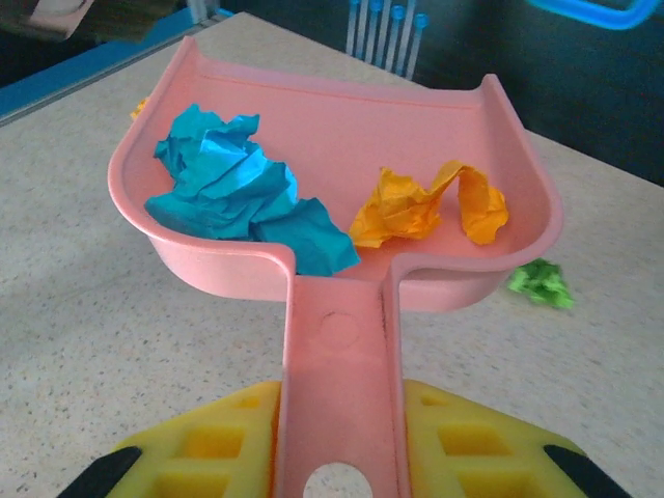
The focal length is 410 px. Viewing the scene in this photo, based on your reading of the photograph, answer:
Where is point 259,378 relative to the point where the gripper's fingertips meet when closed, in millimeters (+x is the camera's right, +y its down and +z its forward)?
(-62, 69, 243)

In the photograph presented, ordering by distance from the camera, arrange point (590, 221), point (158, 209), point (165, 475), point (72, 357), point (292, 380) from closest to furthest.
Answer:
point (165, 475) < point (292, 380) < point (158, 209) < point (72, 357) < point (590, 221)

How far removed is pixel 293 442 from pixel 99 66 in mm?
722

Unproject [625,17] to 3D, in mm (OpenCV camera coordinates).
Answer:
(301, -244, 416)

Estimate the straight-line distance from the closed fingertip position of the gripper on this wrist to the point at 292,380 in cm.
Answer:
1.6

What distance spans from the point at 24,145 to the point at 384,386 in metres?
0.586

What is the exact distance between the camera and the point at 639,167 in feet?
1.622

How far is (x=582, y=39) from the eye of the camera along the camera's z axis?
0.449 metres

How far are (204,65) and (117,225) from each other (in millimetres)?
304

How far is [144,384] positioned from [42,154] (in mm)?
339

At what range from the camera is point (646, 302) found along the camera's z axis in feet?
1.291

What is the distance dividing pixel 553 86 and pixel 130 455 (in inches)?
22.85

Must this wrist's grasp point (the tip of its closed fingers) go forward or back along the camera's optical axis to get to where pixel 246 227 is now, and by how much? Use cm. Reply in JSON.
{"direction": "forward", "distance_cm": 2.8}

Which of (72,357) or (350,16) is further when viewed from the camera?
(350,16)

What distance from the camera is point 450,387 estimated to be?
1.106 feet

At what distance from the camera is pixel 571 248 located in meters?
0.429

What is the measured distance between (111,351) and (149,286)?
0.067m

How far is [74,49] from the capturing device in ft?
2.051

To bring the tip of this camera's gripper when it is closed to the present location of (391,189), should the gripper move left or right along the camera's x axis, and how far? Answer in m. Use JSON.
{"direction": "right", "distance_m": 0.019}

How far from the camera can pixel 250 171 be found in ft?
0.406

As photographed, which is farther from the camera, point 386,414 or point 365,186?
point 365,186

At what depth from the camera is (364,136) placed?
0.192m

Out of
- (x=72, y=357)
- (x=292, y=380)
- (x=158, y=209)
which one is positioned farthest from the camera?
(x=72, y=357)

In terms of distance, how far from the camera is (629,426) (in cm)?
32.3

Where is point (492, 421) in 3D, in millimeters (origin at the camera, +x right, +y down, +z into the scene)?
(28, 30, 72)

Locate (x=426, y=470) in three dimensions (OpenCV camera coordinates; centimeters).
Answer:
(1.5, 3.4, 6.4)

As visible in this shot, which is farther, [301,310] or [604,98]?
[604,98]
